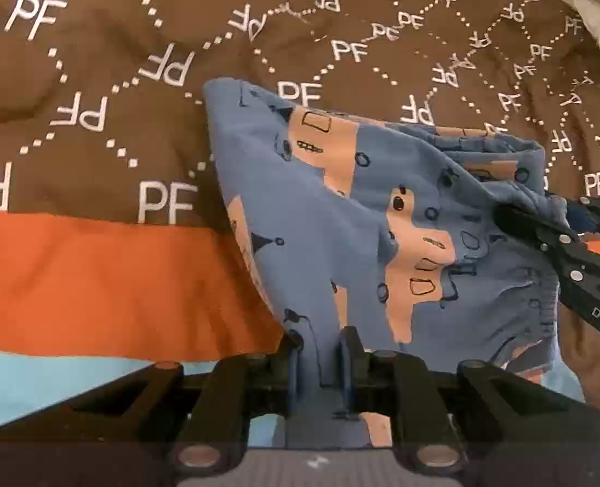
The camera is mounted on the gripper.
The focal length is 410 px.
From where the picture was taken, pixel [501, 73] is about 15.3 inches away.
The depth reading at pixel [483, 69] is 15.3 inches.
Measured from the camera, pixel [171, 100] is 9.3 inches away.
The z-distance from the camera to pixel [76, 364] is 6.1 inches.
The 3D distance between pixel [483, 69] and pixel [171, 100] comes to 13.4 inches.
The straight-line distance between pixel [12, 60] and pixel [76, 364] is 6.4 inches.
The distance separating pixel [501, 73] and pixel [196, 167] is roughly 14.2 inches.
